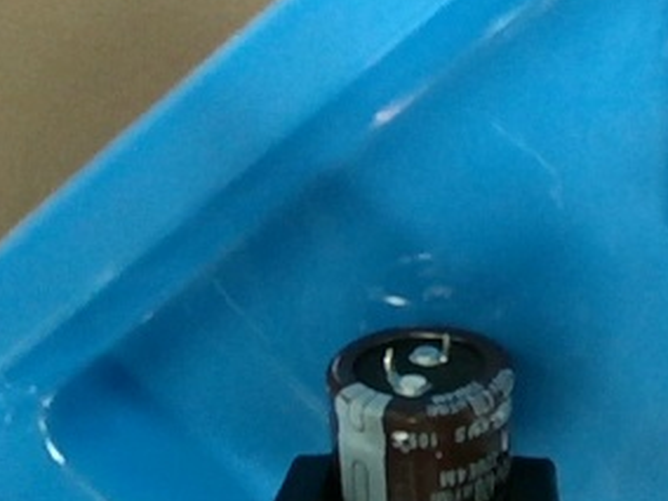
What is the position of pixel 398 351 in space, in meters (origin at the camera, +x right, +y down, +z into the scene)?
(0.011, 0.017, 0.154)

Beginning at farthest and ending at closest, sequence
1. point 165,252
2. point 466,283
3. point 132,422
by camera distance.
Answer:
point 132,422 > point 466,283 > point 165,252

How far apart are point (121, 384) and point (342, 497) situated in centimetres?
5.0

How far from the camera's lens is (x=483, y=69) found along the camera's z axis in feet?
0.479

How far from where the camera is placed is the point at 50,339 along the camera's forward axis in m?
0.146

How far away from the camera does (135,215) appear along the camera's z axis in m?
0.133

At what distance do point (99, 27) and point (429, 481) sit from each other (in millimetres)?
91

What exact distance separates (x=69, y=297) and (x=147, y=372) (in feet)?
0.133

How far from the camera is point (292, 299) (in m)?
0.166

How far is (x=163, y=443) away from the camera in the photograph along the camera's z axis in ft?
0.594

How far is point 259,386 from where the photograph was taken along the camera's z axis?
0.174 meters

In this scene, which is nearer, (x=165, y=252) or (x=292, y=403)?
(x=165, y=252)

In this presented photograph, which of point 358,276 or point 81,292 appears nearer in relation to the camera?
point 81,292

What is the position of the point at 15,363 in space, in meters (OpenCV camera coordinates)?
(-0.047, 0.017, 0.146)

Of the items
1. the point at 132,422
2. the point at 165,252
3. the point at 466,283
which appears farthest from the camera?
the point at 132,422

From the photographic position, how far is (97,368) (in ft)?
0.573

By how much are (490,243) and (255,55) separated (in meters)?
0.057

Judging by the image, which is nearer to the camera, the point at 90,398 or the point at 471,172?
the point at 471,172

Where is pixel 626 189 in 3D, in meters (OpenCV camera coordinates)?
(0.050, -0.010, 0.149)

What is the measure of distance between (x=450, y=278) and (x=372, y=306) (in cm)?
1.5

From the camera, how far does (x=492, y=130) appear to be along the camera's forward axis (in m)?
0.149

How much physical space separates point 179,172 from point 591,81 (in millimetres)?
66

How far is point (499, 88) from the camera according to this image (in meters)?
0.146
